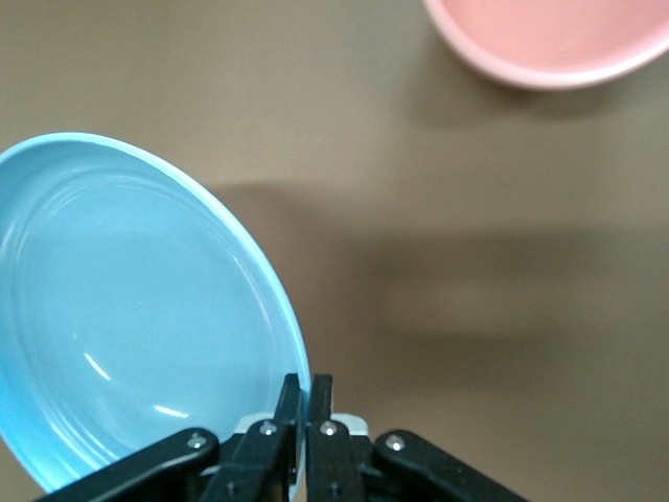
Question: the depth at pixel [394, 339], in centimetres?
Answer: 26.9 centimetres

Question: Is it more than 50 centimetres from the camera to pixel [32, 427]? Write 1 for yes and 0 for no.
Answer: 0

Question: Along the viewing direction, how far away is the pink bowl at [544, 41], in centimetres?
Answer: 21.4 centimetres

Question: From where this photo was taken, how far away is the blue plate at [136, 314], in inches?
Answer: 7.1 inches

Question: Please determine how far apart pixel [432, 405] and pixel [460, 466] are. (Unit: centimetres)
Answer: 18.1 centimetres

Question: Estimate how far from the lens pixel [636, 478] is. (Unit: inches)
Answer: 10.0 inches

